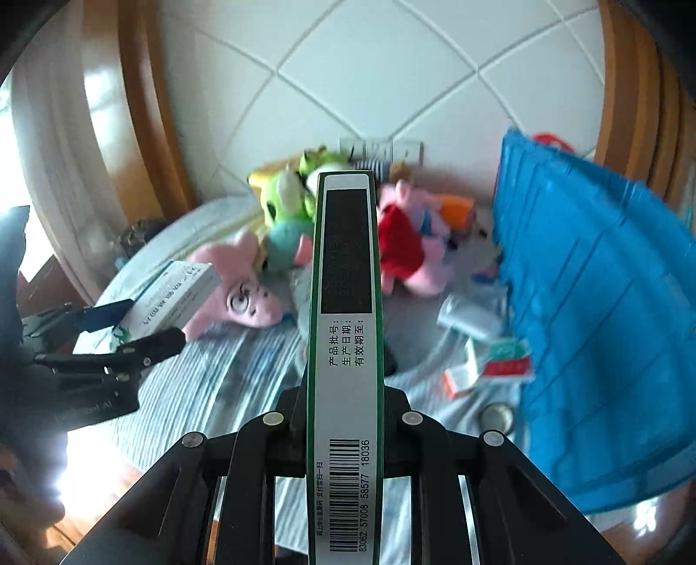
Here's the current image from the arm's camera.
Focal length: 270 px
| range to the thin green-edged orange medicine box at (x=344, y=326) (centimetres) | 7 |
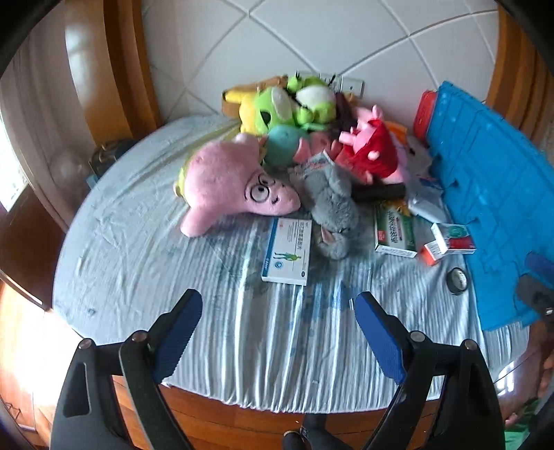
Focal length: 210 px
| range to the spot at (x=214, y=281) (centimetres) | 33 |
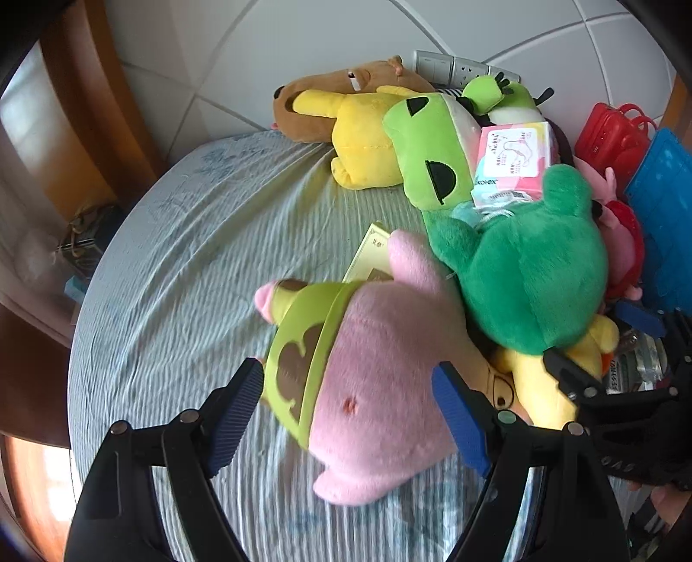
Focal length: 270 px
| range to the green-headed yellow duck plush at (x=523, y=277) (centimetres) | 14 |
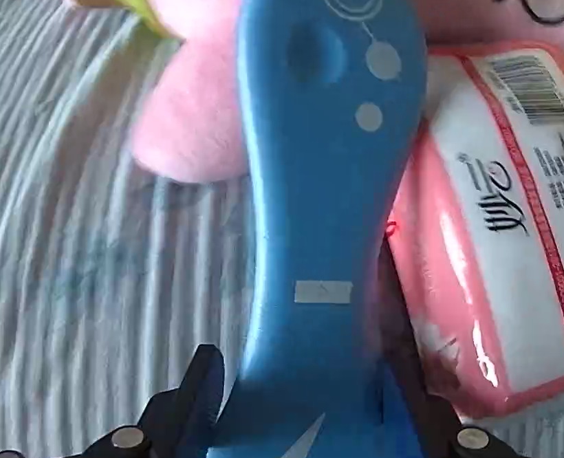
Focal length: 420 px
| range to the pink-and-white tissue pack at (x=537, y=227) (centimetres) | 10 |
